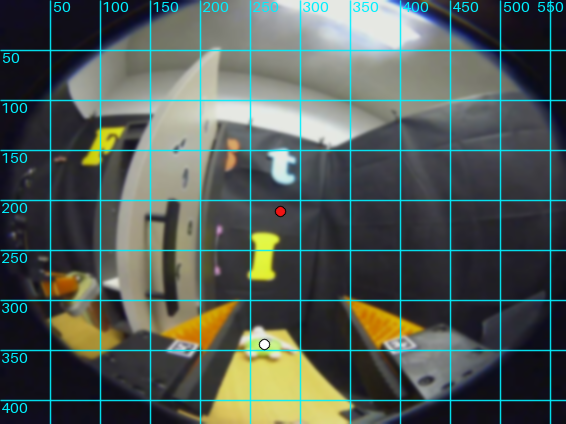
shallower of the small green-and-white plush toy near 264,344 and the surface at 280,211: The small green-and-white plush toy near 264,344
